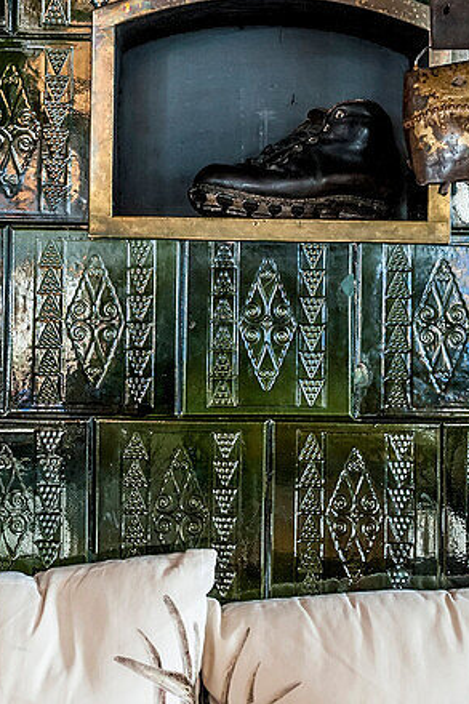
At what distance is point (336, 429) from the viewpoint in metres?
2.42

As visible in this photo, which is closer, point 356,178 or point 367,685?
point 367,685

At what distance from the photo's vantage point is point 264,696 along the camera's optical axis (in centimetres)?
209

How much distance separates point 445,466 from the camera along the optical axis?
2431mm

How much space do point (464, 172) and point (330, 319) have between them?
0.42 meters

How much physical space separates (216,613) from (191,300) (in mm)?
552

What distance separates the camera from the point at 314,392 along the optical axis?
7.92 ft

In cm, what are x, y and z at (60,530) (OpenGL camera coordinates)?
(-31, -31, -240)

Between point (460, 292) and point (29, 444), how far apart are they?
817mm

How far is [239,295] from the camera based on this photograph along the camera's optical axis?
2.41m

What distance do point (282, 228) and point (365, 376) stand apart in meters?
0.31

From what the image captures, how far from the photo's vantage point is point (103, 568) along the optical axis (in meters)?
2.24

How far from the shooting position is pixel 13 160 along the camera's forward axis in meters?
2.38

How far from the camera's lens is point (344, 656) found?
2093 millimetres

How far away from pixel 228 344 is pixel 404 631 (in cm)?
59

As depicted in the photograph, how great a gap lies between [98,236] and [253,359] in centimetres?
35

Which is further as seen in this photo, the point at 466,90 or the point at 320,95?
the point at 320,95

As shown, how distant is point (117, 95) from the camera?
238 centimetres

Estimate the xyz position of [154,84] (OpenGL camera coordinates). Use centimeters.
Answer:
(-16, 54, -268)

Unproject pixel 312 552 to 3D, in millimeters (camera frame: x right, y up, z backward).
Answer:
(138, -352, -2408)

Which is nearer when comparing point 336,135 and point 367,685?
point 367,685
